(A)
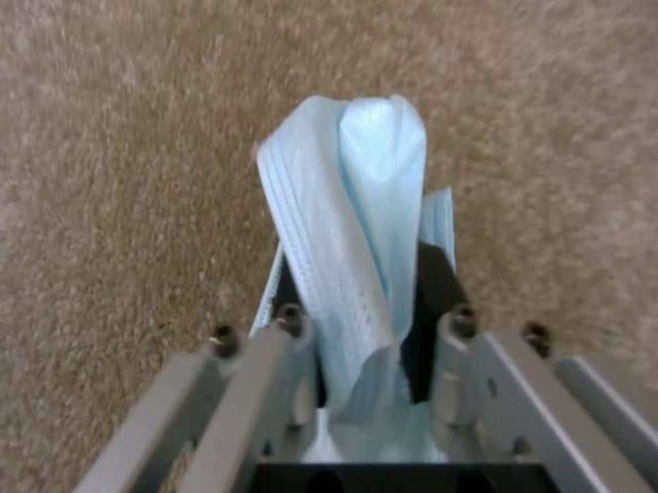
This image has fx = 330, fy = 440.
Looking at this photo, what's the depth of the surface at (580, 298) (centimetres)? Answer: 13.6
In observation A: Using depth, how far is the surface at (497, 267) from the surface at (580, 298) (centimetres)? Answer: 3.5
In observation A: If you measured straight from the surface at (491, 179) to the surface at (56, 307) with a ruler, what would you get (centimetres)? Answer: 18.1
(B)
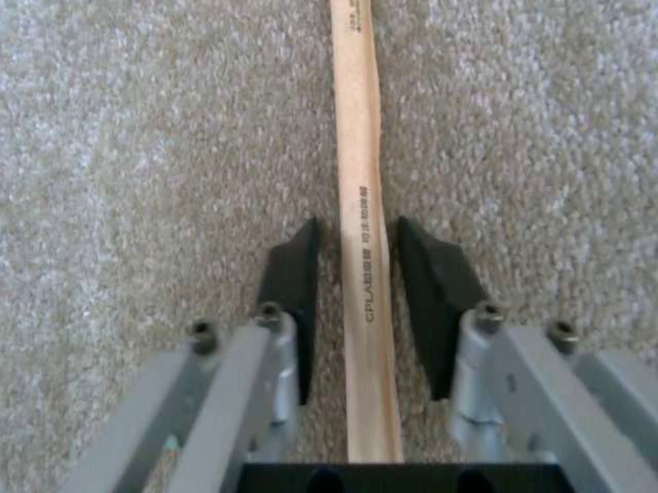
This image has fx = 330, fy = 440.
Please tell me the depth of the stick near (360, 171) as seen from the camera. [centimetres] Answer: 12.1
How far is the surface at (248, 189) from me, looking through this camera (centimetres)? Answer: 14.9
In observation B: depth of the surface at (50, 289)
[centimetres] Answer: 15.3
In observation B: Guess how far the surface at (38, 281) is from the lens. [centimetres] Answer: 15.4
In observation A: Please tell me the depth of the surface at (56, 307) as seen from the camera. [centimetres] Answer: 12.8
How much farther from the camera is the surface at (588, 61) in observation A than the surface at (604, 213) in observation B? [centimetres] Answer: 2.6
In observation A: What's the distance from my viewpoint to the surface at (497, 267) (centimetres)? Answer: 13.8
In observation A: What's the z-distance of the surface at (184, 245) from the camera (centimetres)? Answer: 13.3
